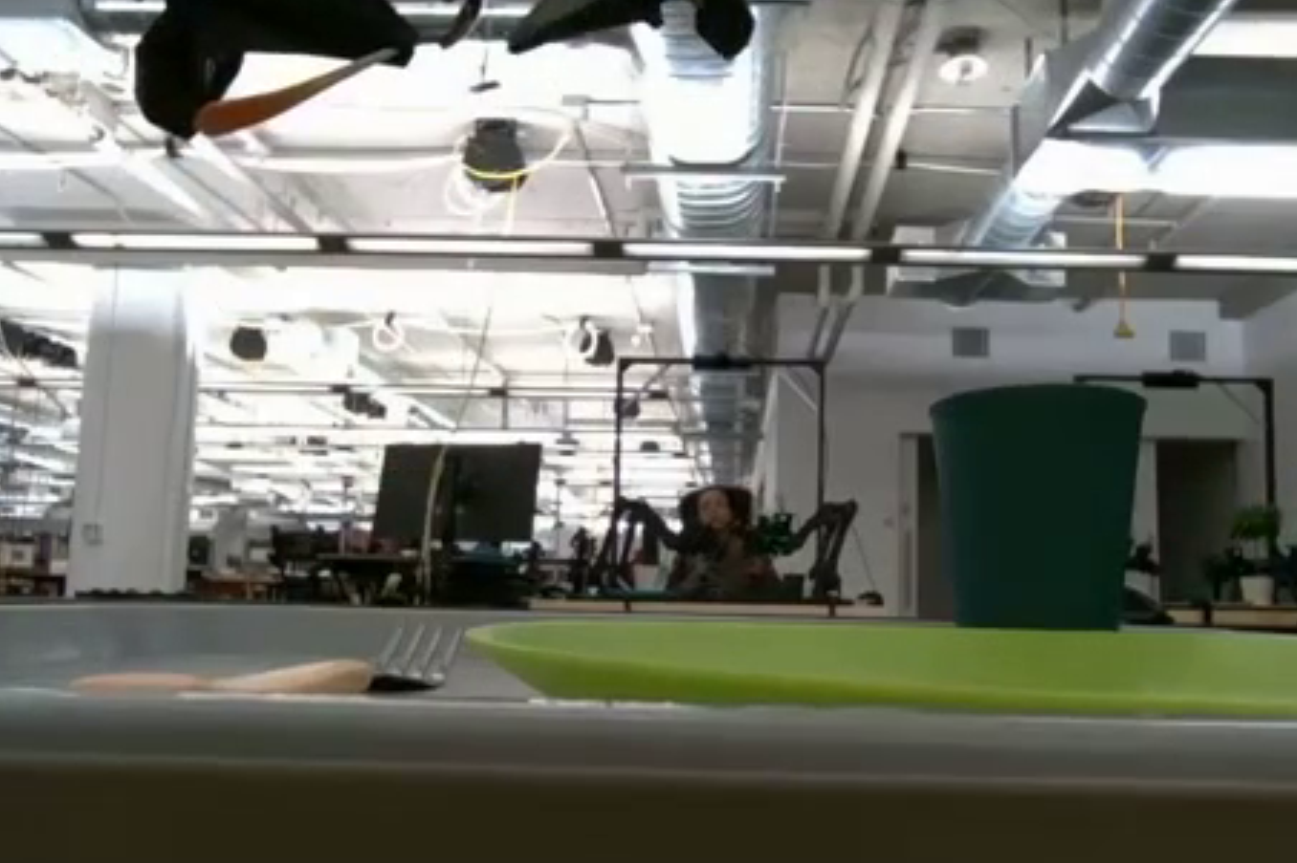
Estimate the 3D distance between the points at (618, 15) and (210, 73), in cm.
19.2
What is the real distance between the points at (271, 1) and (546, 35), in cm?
12.9
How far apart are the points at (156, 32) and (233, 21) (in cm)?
5.9
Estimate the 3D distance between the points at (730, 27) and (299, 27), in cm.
18.8
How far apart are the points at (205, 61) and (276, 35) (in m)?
0.066
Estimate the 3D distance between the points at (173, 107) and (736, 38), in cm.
25.5
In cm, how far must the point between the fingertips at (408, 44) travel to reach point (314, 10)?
4.0
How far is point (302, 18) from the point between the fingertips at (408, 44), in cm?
4.1
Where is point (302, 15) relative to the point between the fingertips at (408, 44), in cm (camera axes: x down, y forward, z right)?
-0.4, -1.7, -3.8
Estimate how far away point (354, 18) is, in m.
0.378
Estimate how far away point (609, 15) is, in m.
0.435
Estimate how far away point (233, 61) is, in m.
0.453
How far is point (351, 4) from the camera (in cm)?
37.9
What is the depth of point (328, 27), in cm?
38.5
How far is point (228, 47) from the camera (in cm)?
38.3
